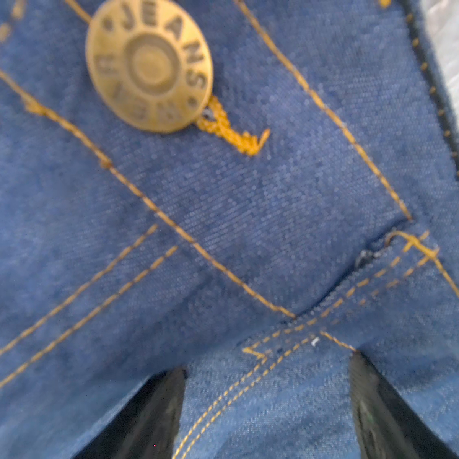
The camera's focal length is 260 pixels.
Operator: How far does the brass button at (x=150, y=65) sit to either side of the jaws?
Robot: Left by 0.9 in.
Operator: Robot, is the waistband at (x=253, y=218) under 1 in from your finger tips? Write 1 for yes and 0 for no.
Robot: 0
